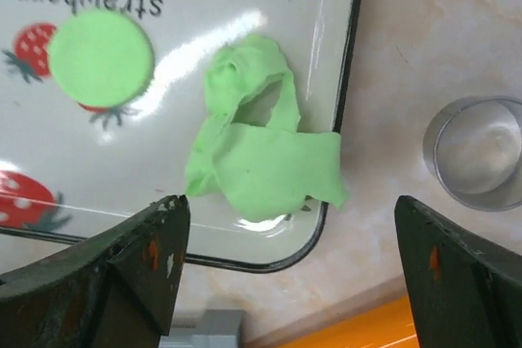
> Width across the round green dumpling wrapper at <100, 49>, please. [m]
I'd say 0.066 m.
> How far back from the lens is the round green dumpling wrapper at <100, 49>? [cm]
26.8 cm, roughly.
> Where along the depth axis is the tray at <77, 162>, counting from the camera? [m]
Depth: 0.285 m.
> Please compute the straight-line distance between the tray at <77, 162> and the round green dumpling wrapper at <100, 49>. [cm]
They're about 8.0 cm apart.
